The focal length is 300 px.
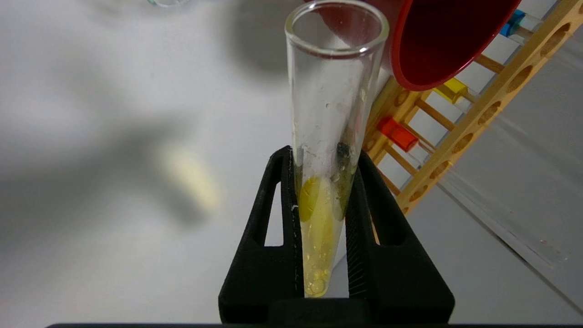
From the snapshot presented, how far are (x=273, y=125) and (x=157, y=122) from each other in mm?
92

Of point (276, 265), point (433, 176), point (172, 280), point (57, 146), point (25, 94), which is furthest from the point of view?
point (172, 280)

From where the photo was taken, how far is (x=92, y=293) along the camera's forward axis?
262 mm

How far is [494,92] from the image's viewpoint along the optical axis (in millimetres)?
214

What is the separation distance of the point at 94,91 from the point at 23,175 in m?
0.06

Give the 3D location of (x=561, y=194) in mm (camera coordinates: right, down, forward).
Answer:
(321, 32, 353)

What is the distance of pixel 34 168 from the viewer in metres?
0.16

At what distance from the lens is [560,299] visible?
35.7 cm

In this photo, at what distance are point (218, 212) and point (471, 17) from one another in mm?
244

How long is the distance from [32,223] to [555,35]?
0.36 m

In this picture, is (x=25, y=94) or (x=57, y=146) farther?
(x=57, y=146)

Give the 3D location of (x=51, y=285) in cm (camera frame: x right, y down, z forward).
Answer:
(-18.7, 9.1, 22.7)

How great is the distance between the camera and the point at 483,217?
0.42 m

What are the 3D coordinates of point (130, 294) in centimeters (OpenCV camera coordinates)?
(-16.5, 12.8, 29.7)

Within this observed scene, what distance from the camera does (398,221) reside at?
0.323 feet

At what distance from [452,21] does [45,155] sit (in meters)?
0.23

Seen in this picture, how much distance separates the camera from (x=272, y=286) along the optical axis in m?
0.08

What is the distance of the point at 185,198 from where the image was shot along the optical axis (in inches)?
9.71

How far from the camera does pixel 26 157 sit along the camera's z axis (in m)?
0.16

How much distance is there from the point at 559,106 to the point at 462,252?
8.98 inches

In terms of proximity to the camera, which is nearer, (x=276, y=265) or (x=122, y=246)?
(x=276, y=265)

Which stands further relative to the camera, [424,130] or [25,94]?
[424,130]

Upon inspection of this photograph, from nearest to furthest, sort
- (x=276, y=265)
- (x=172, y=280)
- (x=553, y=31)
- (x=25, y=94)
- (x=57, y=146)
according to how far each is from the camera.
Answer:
(x=276, y=265) < (x=25, y=94) < (x=57, y=146) < (x=553, y=31) < (x=172, y=280)
